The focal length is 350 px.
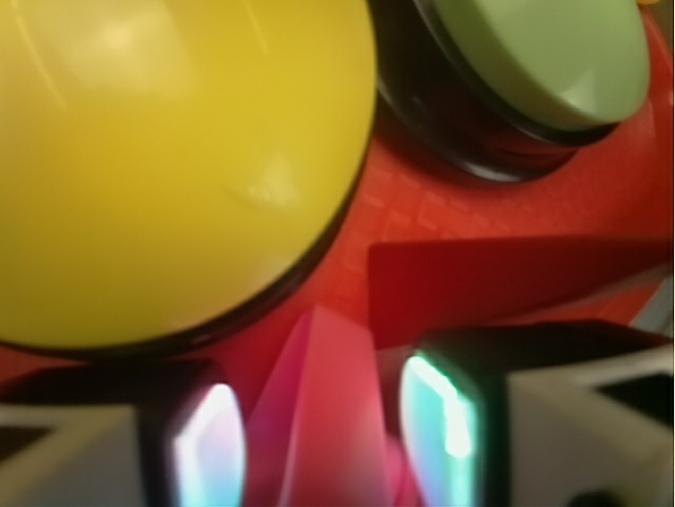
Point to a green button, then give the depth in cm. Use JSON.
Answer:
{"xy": [538, 52], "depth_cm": 5.7}

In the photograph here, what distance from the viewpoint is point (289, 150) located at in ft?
0.157

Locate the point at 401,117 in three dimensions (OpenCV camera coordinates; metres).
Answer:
(0.017, -0.030, 0.074)

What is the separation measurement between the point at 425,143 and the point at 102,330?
0.070m

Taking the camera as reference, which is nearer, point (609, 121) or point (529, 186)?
point (609, 121)

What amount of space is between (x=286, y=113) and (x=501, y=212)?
76mm

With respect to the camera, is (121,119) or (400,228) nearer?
(121,119)

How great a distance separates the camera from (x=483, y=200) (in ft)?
0.315

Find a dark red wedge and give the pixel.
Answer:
[507,281]

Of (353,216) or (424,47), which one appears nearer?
(424,47)

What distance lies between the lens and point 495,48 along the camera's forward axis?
56mm

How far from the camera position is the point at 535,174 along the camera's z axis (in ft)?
0.285

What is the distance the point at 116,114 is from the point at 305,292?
0.051m

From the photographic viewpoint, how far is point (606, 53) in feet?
0.208

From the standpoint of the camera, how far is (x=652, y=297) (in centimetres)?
9.9

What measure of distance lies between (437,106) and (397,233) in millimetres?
31

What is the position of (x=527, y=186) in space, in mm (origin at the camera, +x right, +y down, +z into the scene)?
(62, -22, 102)

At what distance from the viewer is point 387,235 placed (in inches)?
3.41

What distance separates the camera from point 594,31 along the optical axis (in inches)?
2.45
